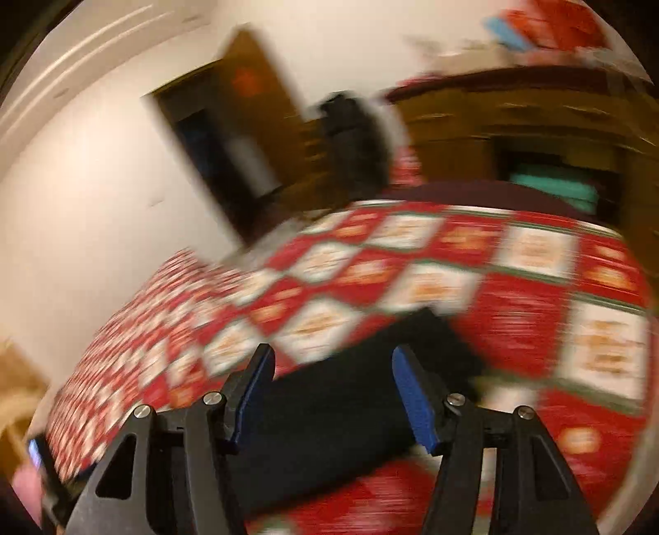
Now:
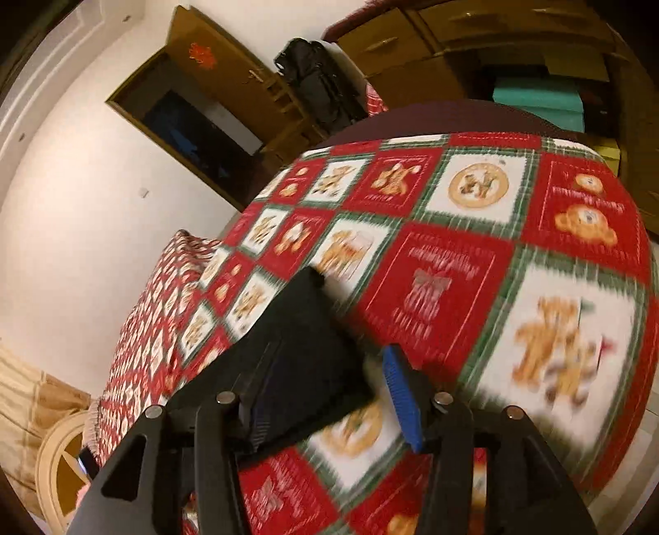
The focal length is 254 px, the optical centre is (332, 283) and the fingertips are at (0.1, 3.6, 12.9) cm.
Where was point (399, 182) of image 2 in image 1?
[476, 241]
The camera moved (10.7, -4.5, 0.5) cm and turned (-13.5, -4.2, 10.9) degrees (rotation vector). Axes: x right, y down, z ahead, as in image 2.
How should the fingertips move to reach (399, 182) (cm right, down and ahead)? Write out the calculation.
Same point in image 1: (476, 241)
Lens distortion: too large to triangulate
Depth ~ 23.3 cm
Right of the camera ~ 6.7 cm
Down from the camera ~ -10.1 cm
From the fingertips = (right, down, depth) - fingertips = (6.7, -10.1, 23.3) - (0.1, 3.6, 12.9) = (6.6, -13.7, 10.4) cm
Would closing now pinch that exact spot? no
